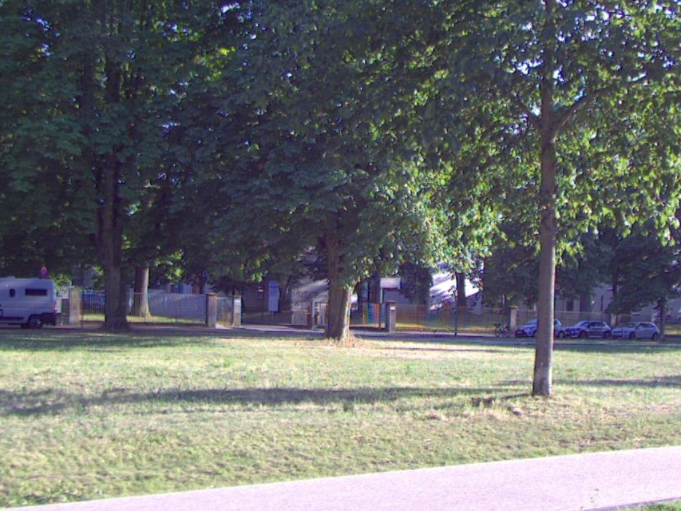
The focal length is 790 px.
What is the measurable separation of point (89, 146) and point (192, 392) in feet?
64.1

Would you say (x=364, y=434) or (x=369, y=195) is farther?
(x=369, y=195)

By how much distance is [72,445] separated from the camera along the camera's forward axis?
6636mm

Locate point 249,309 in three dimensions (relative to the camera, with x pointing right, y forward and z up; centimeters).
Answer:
(-805, 6887, -460)

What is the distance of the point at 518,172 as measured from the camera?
1245cm

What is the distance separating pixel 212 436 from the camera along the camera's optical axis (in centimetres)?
723

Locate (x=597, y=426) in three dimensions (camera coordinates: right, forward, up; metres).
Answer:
(2.95, 8.98, -1.90)

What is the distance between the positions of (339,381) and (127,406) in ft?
14.9

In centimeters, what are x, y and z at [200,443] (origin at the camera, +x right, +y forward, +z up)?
(-126, 699, -163)

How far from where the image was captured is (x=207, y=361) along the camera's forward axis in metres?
15.2

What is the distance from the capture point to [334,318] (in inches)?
1089

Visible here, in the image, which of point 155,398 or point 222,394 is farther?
point 222,394

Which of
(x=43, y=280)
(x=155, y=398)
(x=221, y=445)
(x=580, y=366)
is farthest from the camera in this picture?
(x=43, y=280)

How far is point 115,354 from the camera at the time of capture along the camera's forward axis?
52.1ft

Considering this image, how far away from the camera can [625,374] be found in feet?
56.0

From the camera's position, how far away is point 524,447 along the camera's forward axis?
785 cm

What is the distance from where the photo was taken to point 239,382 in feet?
39.1

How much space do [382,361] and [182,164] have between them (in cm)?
1457

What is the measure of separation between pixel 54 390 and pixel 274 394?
2908 millimetres

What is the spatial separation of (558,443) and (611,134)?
480 cm

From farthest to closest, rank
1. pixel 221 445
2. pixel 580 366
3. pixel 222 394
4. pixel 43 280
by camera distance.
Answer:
pixel 43 280, pixel 580 366, pixel 222 394, pixel 221 445

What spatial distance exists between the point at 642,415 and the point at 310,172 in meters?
16.4

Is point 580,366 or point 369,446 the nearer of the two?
point 369,446
